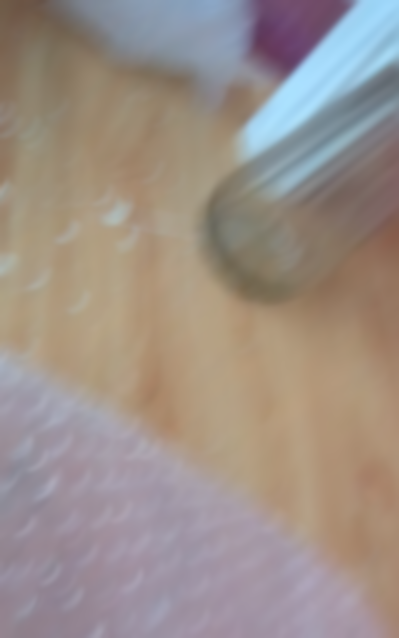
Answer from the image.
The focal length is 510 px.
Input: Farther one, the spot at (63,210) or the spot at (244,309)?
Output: spot at (244,309)
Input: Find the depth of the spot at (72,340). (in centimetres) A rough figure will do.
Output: 30
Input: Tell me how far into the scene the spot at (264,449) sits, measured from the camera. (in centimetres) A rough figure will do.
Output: 35
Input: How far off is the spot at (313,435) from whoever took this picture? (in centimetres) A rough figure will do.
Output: 38
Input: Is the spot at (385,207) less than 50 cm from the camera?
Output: Yes
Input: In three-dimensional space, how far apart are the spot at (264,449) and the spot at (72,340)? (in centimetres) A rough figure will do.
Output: 14
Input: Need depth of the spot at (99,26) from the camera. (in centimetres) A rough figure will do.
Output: 43
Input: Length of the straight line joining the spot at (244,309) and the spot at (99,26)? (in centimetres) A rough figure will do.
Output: 24
